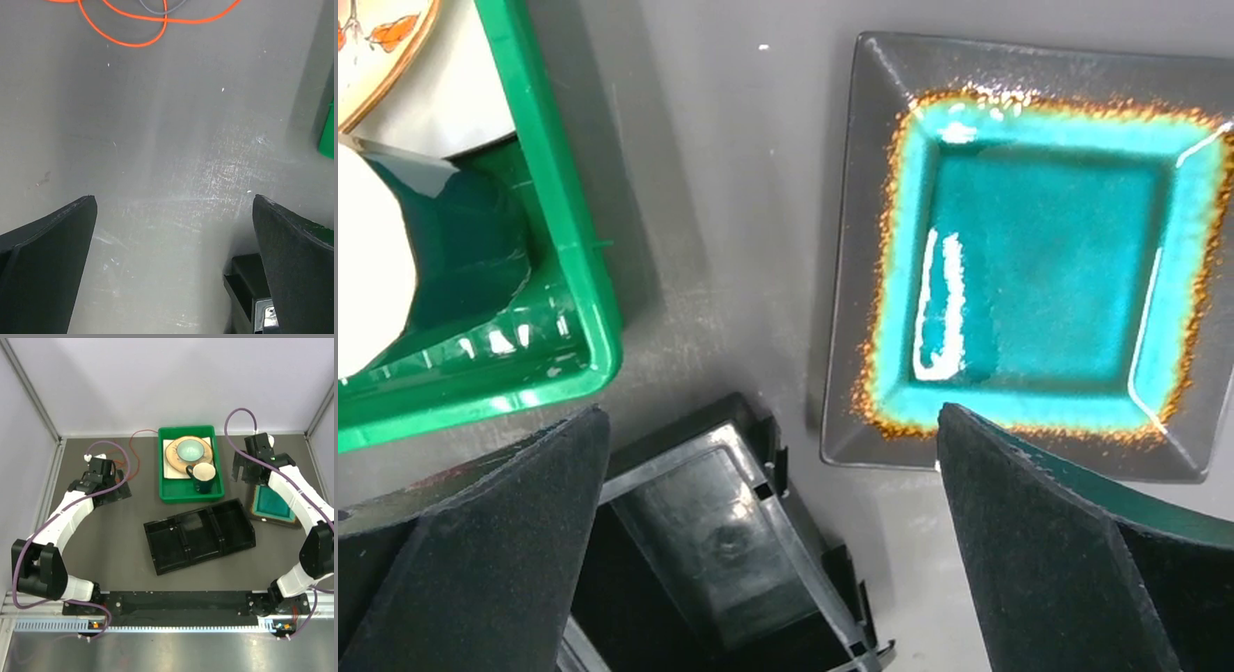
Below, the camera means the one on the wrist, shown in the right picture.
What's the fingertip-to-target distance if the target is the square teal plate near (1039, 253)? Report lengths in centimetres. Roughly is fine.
19 cm.
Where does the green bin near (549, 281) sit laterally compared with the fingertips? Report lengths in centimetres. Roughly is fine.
Left 12 cm.
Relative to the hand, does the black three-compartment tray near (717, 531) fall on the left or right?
Left.
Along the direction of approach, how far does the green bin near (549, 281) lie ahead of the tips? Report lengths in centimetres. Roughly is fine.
13 cm.
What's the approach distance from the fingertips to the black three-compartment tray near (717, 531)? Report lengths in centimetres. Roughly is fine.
4 cm.
